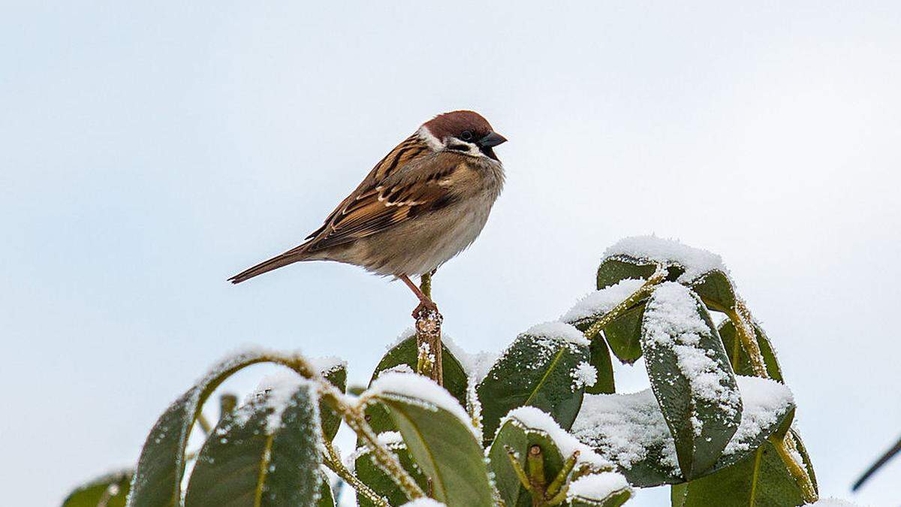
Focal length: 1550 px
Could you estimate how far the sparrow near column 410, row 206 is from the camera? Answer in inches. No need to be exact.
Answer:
Around 28in.
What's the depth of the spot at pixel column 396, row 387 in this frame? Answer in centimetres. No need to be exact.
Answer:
Roughly 35cm from the viewpoint.
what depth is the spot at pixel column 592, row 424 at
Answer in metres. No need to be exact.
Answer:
0.42m from the camera.
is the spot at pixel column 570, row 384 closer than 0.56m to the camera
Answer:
yes
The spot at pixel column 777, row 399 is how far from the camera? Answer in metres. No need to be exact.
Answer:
It's 0.41m away.
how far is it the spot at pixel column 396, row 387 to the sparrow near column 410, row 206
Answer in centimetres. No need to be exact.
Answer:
approx 35cm
